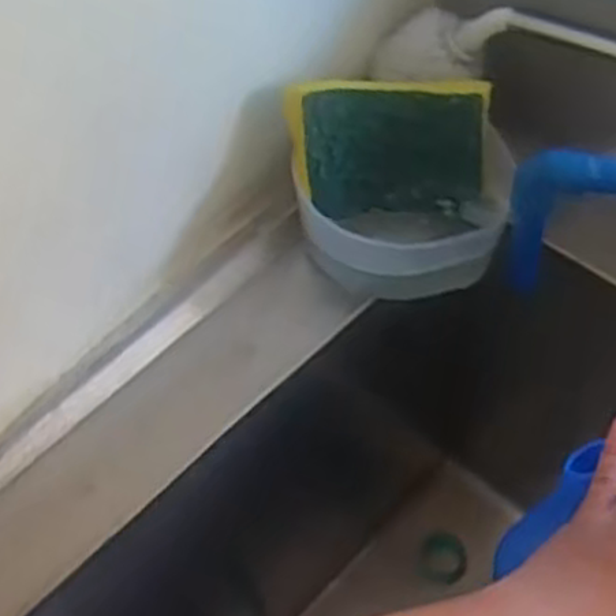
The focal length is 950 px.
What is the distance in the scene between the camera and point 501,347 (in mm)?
930

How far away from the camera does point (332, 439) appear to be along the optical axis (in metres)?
0.89

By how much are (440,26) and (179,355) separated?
29.8 centimetres

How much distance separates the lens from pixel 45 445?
1.930ft

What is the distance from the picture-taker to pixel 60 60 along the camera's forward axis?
51.2 centimetres

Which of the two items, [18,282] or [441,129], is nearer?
[18,282]

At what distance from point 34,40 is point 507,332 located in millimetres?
569

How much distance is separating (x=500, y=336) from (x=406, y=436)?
0.14m

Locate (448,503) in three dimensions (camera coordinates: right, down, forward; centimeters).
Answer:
(14.4, 19.9, 97.6)

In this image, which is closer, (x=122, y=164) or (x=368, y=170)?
(x=122, y=164)

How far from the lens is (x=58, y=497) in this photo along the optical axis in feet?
1.86

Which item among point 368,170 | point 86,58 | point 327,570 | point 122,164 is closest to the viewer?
point 86,58

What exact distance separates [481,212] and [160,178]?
0.22 m

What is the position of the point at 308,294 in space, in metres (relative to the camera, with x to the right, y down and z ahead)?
(0.000, -0.010, 0.672)

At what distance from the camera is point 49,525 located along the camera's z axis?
55.7 centimetres

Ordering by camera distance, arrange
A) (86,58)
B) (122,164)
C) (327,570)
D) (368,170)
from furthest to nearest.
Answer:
(327,570), (368,170), (122,164), (86,58)

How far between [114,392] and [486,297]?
0.42 m

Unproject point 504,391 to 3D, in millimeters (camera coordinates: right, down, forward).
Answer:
(195, 82, 944)

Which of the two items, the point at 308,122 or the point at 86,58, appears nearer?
the point at 86,58

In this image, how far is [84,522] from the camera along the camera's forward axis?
55.7cm

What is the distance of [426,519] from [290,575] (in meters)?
0.15

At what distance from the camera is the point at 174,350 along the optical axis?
2.083ft

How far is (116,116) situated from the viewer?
1.854 feet
